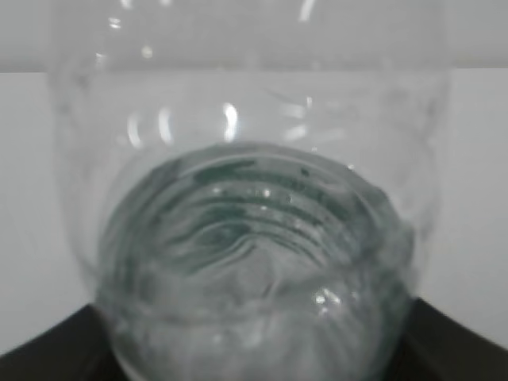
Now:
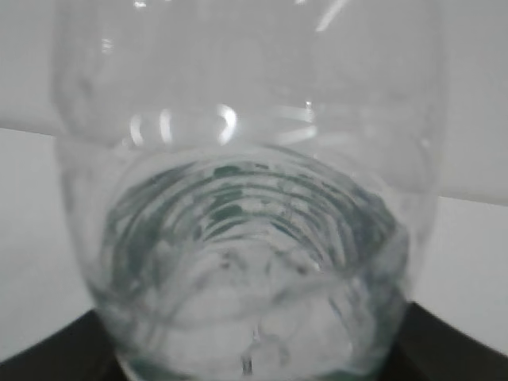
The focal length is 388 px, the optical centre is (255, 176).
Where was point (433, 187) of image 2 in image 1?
[428, 52]
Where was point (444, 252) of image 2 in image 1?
[464, 138]
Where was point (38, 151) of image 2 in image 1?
out of view
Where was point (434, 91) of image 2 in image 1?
out of view
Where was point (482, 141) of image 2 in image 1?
out of view
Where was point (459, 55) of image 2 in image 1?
out of view
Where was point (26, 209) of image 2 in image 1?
out of view
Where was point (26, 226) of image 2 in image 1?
out of view
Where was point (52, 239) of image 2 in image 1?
out of view
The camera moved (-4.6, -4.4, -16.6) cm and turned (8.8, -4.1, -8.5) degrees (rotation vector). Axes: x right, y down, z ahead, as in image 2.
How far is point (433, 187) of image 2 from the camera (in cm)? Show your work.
In image 1: (428, 52)
Lens distortion: small
Without the rotation = (428, 52) rotated by (-8.8, 4.1, 8.5) degrees = (469, 140)
Parallax in y = 140 - 187 = -47 px
Pixels from centre = 140 - 176 = -36 px
Depth = (focal length × move down - pixels from centre × move ahead) / parallax = (388 × (-4.4) - (-36) × (-16.6)) / (-47) = (-1707.2 - 597.6) / (-47) = -2304.8 / (-47) = 49.0 cm
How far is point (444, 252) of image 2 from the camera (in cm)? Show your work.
In image 1: (464, 138)
Lens distortion: small
Without the rotation = (464, 138) rotated by (-8.8, 4.1, 8.5) degrees = (501, 232)
Parallax in x = 501 - 444 = 57 px
Pixels from centre = 501 - 255 = 246 px
Depth = (focal length × move right - pixels from centre × move ahead) / parallax = (388 × (-4.6) - 246 × (-16.6)) / 57 = (-1784.8 - (-4083.6)) / 57 = 2298.8 / 57 = 40.3 cm
